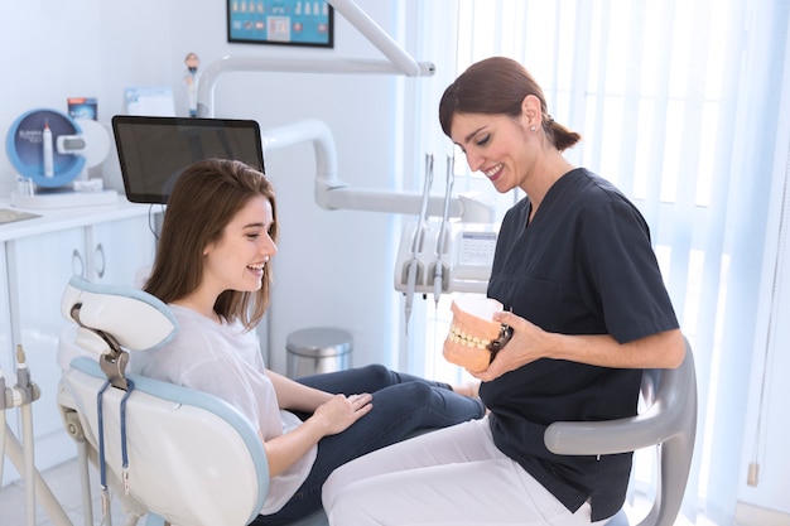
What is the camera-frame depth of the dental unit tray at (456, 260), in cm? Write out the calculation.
Edge pixels: (397, 254), (494, 254)
Actual span across the view ≈ 21.8 cm
Span in the image = 494 - 397 = 97 px
Focal length ≈ 950 px
Depth = focal length · actual span / span in the image = 950 · 21.8 / 97 = 213.5 cm
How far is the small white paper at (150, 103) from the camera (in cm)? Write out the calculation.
Edge pixels: (124, 101), (174, 101)
Actual span across the view ≈ 16.9 cm
Span in the image = 174 - 124 = 50 px
Depth = focal length · actual span / span in the image = 950 · 16.9 / 50 = 321.1 cm
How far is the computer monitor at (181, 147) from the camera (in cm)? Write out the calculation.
Edge pixels: (117, 157), (263, 157)
Actual span across the view ≈ 32.3 cm
Span in the image = 263 - 117 = 146 px
Depth = focal length · actual span / span in the image = 950 · 32.3 / 146 = 210.2 cm
